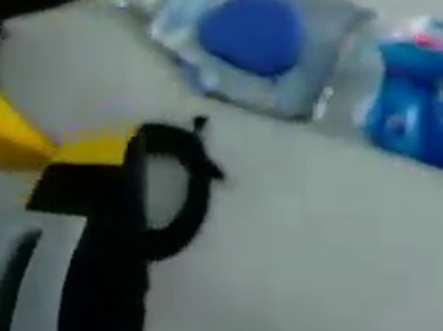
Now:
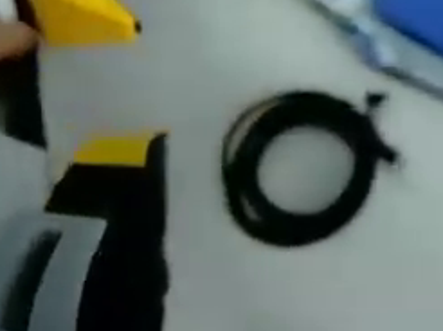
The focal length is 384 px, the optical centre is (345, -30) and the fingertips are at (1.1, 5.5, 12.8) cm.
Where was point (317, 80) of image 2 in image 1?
[156, 112]
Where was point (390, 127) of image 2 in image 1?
[215, 146]
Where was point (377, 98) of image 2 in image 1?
[201, 121]
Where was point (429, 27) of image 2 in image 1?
[240, 50]
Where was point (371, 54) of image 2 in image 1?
[198, 82]
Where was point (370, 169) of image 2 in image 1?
[205, 188]
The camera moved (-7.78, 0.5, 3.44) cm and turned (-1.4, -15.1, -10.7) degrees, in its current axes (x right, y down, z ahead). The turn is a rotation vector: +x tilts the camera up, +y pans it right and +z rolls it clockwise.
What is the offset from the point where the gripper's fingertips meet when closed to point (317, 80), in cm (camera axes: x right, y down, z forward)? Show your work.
Same point in image 1: (156, 112)
Lens distortion: too large to triangulate
Estimated depth ≈ 28.5 cm
Right of the camera ≈ -2.1 cm
Down from the camera ≈ 8.4 cm
Offset = (right, down, depth) − fingertips = (-2.1, 8.4, 28.5) − (1.1, 5.5, 12.8) = (-3.2, 2.9, 15.7) cm
Would closing now pinch that exact spot? no
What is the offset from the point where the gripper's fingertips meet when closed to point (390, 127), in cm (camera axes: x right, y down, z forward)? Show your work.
Same point in image 1: (215, 146)
Lens distortion: too large to triangulate
Estimated depth ≈ 23.8 cm
Right of the camera ≈ 3.0 cm
Down from the camera ≈ 10.4 cm
Offset = (right, down, depth) − fingertips = (3.0, 10.4, 23.8) − (1.1, 5.5, 12.8) = (1.9, 4.9, 11.0) cm
Would closing now pinch that exact spot? no
